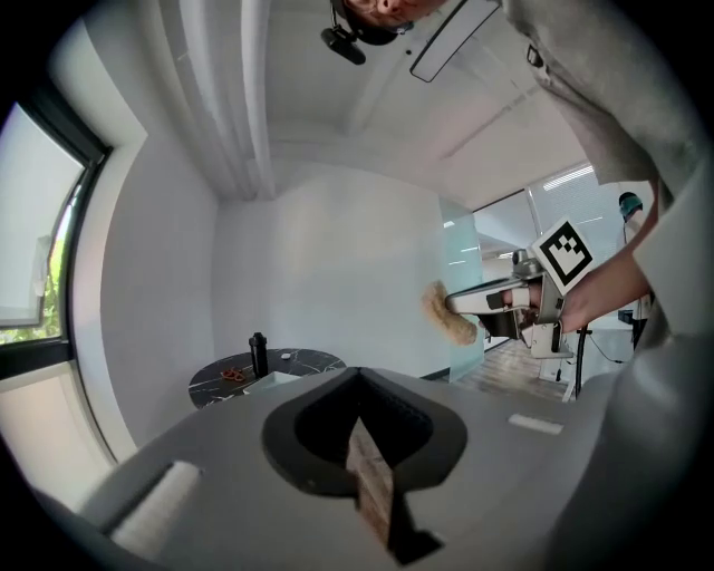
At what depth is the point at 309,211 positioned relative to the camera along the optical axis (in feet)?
4.654

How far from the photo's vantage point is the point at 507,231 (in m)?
2.357

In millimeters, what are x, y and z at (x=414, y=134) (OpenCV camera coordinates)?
(609, -1569, 1342)

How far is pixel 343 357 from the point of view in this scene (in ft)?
4.672

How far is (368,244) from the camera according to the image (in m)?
1.564

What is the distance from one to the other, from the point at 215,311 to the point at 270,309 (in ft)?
1.537

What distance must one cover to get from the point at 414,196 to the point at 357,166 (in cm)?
74.3

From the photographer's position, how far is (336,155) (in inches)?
61.34

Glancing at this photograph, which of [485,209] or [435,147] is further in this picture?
[485,209]

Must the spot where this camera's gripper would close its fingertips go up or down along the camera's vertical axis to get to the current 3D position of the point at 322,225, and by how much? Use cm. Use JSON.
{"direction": "up", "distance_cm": 59.0}

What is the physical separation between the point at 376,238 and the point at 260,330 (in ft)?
4.365

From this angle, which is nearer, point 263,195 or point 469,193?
point 263,195

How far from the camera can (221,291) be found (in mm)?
1162

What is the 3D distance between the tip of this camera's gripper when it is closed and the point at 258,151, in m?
1.227

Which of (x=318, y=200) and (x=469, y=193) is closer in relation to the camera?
(x=318, y=200)

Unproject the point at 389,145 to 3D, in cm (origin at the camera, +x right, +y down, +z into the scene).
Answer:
(39.0, -159.6, 157.1)

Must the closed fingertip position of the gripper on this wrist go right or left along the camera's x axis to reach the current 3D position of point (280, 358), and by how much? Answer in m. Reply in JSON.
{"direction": "left", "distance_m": 0.464}

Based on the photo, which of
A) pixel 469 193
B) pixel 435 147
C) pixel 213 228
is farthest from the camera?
pixel 469 193

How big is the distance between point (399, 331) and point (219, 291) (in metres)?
1.668

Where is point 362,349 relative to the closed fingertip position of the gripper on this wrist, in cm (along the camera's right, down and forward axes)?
(5.1, 53.4, 137.1)

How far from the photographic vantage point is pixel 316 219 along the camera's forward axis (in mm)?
1432

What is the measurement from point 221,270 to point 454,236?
8.453ft

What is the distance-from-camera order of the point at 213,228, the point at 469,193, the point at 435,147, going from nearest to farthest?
the point at 213,228, the point at 435,147, the point at 469,193

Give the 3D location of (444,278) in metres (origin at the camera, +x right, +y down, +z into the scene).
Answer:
(1.052, -0.087, 1.855)

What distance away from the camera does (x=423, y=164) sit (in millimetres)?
1691

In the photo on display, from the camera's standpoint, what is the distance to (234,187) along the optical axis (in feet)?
3.514

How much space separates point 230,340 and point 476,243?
124.09 inches
